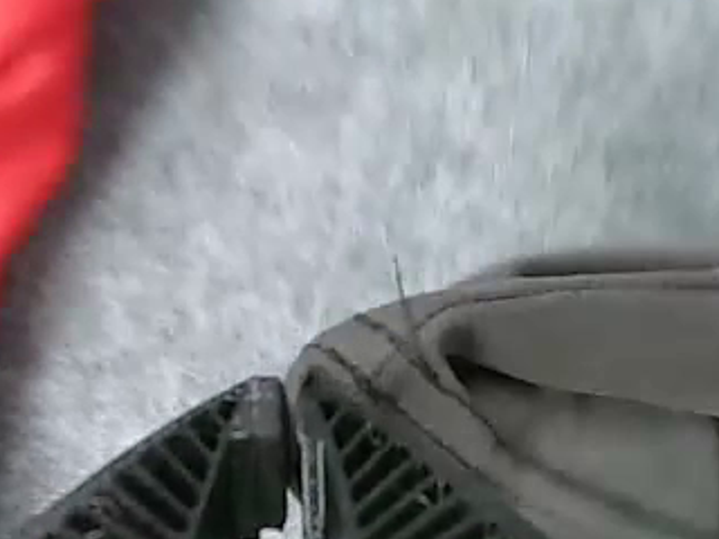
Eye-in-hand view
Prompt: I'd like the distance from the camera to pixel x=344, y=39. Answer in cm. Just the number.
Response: 22.3

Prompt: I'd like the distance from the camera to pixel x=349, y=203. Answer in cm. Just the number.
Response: 23.0

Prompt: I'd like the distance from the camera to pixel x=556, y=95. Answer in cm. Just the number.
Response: 22.5

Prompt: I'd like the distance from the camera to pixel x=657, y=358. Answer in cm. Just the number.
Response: 20.4

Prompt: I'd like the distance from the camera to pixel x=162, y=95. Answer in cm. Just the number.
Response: 22.6

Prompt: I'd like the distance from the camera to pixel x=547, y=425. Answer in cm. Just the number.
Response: 21.1

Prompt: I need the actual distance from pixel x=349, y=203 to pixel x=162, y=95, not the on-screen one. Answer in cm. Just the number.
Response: 4.8

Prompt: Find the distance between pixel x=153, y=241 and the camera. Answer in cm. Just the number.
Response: 23.2

